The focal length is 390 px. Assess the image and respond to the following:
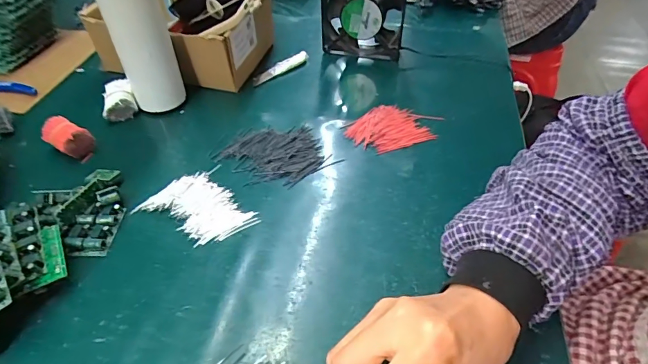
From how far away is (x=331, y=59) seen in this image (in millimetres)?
610

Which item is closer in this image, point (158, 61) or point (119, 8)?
point (119, 8)

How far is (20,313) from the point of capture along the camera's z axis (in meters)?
0.316

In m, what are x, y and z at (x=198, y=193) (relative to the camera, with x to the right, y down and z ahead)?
(-0.129, 0.012, 0.405)

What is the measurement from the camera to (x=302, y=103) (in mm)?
526

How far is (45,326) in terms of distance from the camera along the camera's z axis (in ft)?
1.023

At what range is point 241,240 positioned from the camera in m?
0.371

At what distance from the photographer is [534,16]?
0.993 meters

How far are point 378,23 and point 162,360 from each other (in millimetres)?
486

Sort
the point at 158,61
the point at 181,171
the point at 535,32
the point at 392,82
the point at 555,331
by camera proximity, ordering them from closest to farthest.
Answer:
the point at 555,331 < the point at 181,171 < the point at 158,61 < the point at 392,82 < the point at 535,32

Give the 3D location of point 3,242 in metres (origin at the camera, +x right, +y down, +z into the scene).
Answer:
(-0.257, 0.049, 0.316)

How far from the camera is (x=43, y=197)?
384 millimetres

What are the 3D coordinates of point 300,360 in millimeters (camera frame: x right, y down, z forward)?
(-18, 132, 291)

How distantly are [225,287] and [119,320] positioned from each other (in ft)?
0.279

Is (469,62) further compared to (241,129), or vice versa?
(469,62)

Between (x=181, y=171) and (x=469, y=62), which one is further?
(x=469, y=62)

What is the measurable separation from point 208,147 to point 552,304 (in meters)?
0.373

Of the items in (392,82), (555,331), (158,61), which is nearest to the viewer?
(555,331)

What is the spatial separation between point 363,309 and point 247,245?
121 mm

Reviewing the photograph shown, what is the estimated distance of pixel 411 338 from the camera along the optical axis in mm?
219

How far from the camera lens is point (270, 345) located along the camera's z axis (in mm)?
300

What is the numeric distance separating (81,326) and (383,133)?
1.149 feet

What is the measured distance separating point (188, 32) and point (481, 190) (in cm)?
38.2
